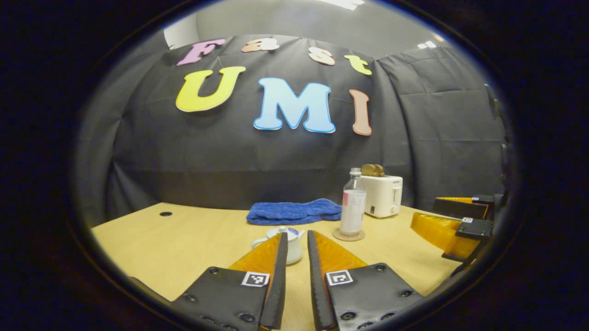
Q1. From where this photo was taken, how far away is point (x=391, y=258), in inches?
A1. 8.1 in

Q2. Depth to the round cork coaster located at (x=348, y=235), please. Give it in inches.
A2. 13.6 in

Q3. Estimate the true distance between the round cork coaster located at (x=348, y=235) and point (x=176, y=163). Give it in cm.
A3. 75.1 cm

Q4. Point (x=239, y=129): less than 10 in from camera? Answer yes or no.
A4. No

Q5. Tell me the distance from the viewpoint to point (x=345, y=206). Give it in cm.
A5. 35.6 cm

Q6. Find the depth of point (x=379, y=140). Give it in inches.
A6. 28.5 in

